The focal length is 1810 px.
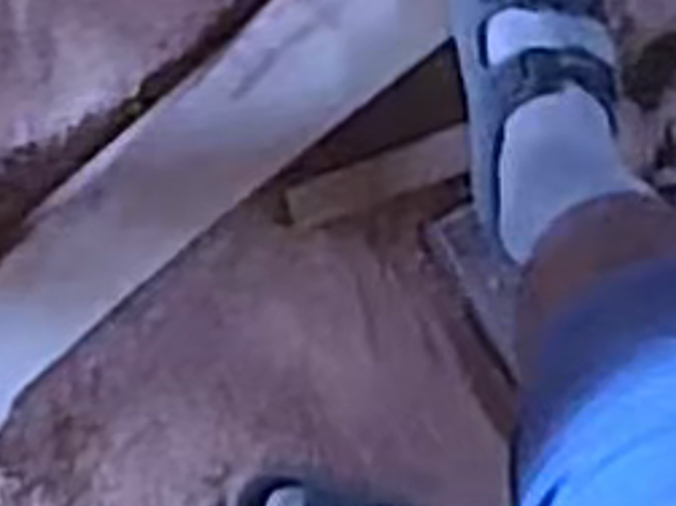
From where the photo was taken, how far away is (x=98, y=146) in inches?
56.46

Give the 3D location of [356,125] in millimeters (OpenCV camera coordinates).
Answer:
(15, -102, 1449)

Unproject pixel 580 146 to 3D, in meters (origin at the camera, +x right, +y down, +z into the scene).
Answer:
(0.175, -0.077, 1.326)

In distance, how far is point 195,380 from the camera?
4.845 feet

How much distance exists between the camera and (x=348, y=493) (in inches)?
58.96

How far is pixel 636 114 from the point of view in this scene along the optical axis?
149.5cm

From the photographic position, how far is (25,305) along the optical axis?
145.4 cm

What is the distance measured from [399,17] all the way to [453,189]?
14.5 centimetres

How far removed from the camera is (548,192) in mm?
1343

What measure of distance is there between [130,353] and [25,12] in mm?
288

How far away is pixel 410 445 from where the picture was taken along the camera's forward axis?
4.922ft

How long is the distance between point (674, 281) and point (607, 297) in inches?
1.47

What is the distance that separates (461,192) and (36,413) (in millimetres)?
387

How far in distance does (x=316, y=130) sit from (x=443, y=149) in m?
0.102

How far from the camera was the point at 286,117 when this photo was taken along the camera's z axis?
1440 millimetres

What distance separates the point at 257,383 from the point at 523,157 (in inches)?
11.79

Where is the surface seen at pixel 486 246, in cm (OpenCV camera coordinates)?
(11.6, -0.6, 144.2)

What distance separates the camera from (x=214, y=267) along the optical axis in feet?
4.810
